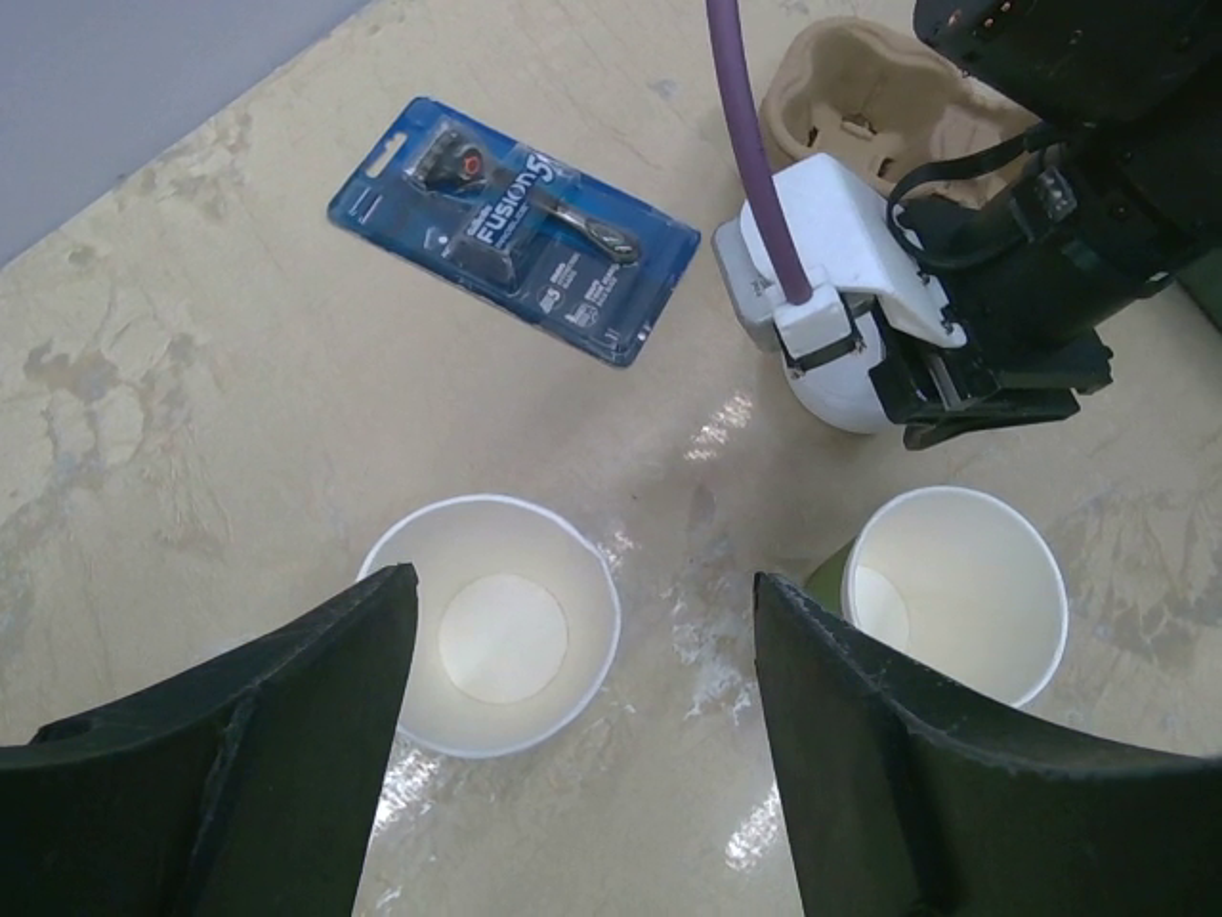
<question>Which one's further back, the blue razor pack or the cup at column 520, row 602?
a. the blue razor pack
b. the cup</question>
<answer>a.</answer>
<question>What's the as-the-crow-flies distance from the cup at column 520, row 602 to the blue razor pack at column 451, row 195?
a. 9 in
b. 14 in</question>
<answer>a.</answer>
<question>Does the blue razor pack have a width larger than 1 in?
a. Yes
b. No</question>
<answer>a.</answer>
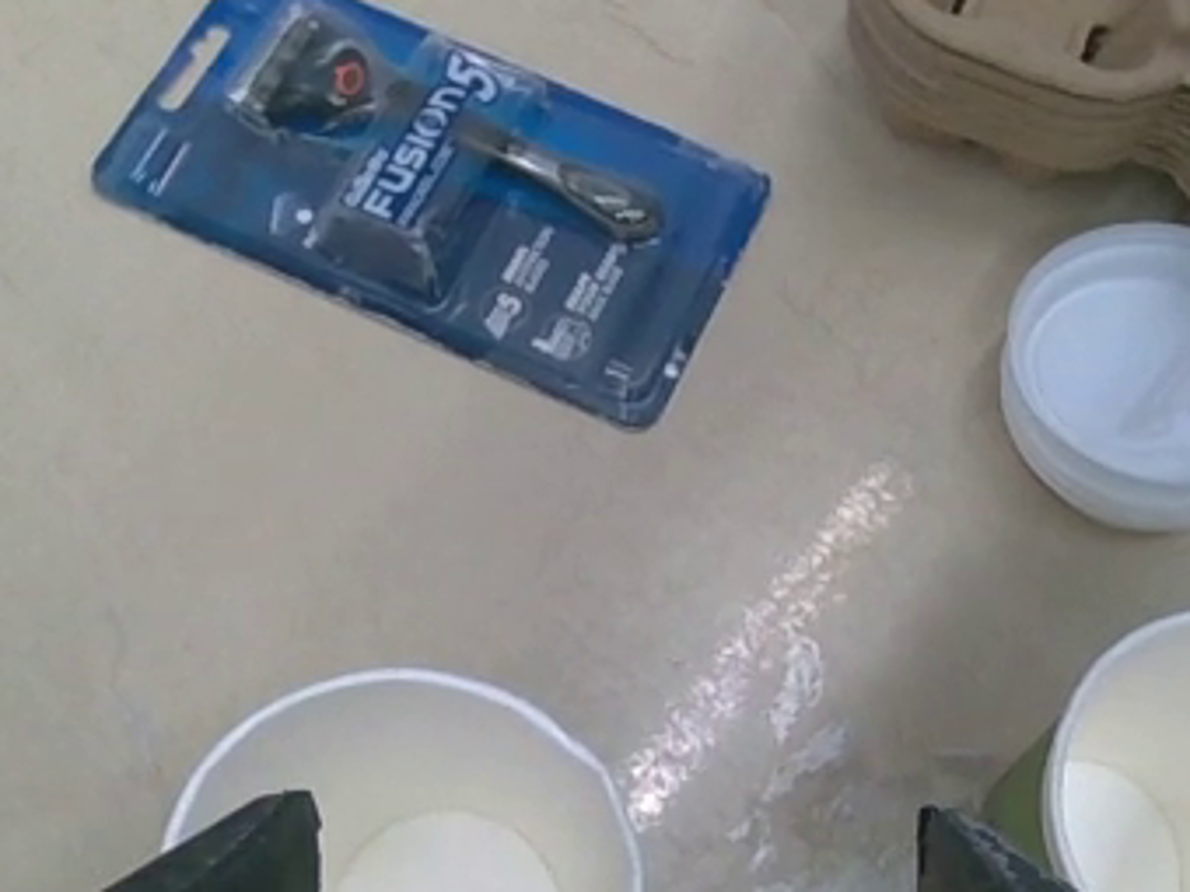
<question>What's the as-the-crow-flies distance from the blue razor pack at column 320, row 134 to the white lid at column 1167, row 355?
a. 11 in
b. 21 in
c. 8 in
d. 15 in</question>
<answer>a.</answer>
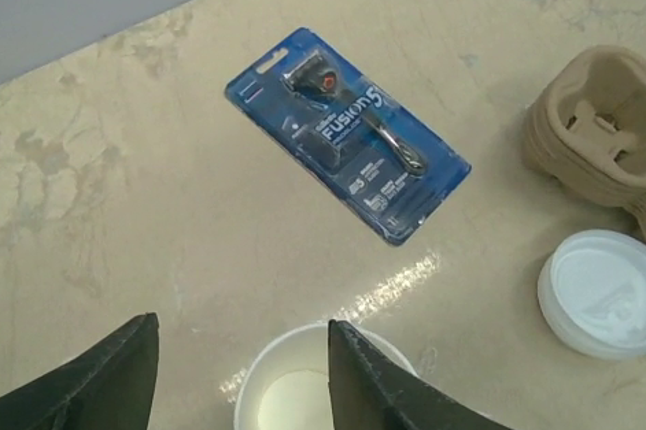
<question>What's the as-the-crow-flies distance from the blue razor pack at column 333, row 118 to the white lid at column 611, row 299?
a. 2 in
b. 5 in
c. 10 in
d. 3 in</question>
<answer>c.</answer>
